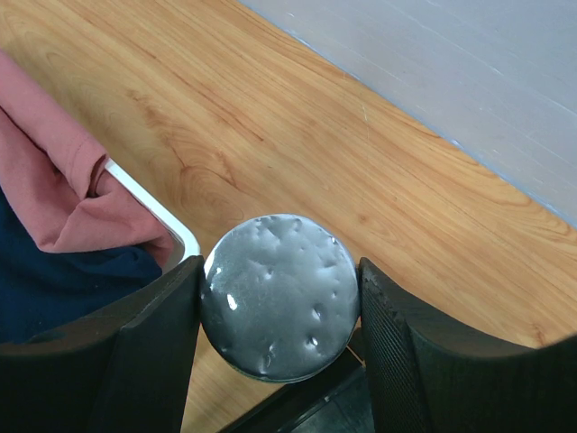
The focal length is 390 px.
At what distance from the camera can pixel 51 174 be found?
0.225 meters

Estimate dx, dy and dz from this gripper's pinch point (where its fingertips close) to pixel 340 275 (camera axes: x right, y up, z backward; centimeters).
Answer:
(2.1, -0.2, 1.6)

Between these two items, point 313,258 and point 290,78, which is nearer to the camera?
point 313,258

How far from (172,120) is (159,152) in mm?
30

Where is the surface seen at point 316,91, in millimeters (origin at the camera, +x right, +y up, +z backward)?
(24, 106, -329)

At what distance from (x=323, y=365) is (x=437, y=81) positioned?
22.9cm

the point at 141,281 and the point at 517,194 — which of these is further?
the point at 517,194

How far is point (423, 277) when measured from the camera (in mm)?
283

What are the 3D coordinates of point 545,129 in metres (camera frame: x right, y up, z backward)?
(0.167, 0.056, -0.246)

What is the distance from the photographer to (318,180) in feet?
1.000

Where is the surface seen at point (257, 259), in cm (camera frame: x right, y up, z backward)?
(-1.1, -1.5, -13.4)

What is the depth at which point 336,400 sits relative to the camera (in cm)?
24.7

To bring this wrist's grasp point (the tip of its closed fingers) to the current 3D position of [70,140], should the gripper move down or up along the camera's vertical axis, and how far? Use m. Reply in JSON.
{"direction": "up", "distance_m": 0.060}

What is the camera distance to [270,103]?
32.5 cm

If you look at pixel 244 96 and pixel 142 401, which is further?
pixel 244 96

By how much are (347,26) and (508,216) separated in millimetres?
191

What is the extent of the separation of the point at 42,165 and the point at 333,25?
0.227 meters

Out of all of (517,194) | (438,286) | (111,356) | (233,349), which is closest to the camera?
(111,356)

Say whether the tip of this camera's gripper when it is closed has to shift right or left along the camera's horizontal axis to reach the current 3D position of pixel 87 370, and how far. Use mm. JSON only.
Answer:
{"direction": "left", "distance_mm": 30}

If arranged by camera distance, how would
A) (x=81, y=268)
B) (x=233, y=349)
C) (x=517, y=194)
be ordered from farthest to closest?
1. (x=517, y=194)
2. (x=81, y=268)
3. (x=233, y=349)

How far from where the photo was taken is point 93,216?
216 mm

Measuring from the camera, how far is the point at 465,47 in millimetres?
239

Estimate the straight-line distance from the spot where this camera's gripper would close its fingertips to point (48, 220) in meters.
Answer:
0.138

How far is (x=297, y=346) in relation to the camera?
126 millimetres

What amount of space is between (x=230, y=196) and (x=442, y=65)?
0.584 ft

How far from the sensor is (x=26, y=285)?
224mm

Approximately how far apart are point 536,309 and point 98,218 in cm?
29.9
